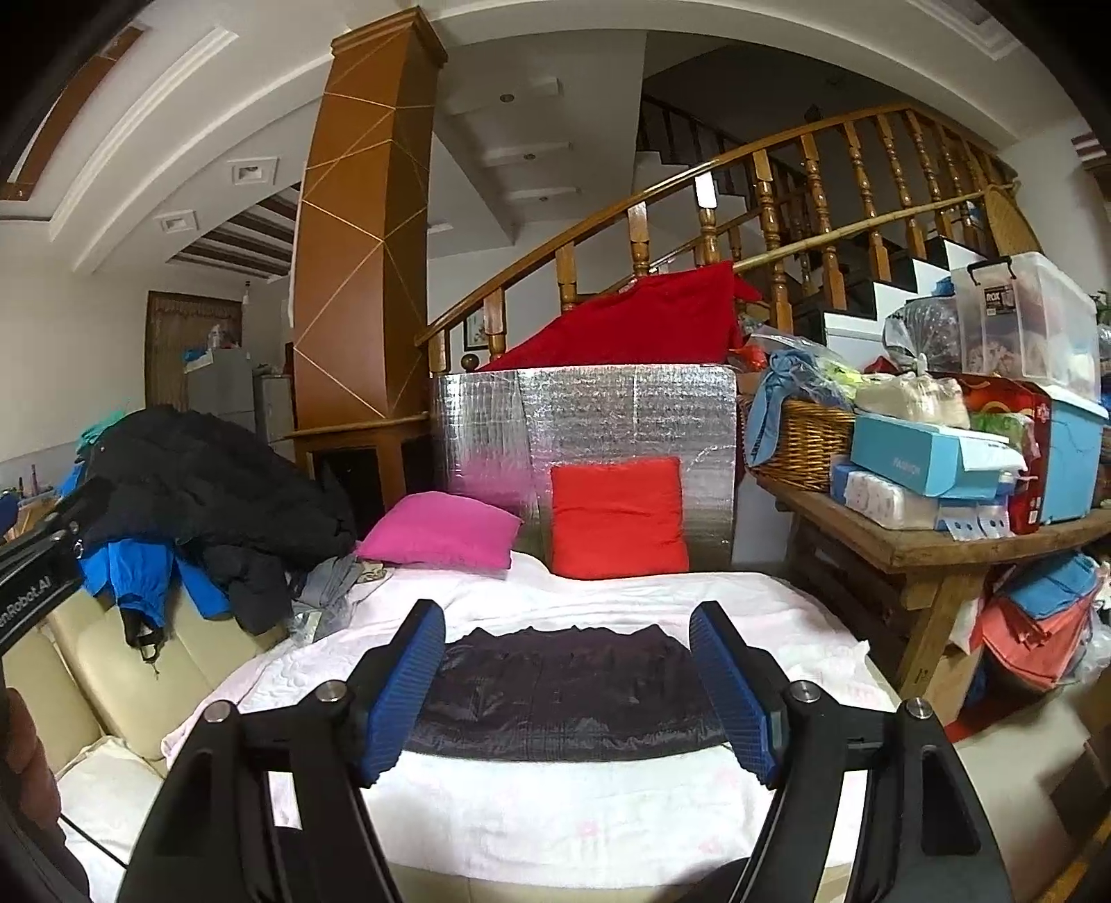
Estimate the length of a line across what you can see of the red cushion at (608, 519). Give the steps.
Actual size ≈ 38.9 cm
Opposite edges: (551, 525), (682, 513)
Apparent size = √((682 − 551)² + (525 − 513)²) = 132 px
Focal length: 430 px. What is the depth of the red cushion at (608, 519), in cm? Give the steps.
Distance = focal length × actual size / apparent size = 430 × 38.9 / 132 = 126.7 cm
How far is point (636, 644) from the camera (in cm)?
69.9
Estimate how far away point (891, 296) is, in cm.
112.1
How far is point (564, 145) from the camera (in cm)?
255.4
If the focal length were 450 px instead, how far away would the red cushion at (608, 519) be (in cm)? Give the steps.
Distance = focal length × actual size / apparent size = 450 × 38.9 / 132 = 132.6 cm
